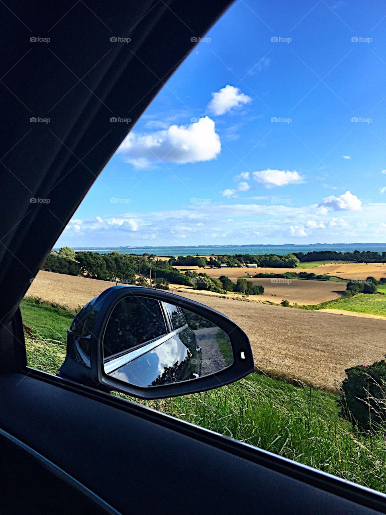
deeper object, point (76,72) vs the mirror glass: mirror glass
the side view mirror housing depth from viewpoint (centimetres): 54.8
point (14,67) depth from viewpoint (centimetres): 39.4
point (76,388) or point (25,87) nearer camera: point (25,87)
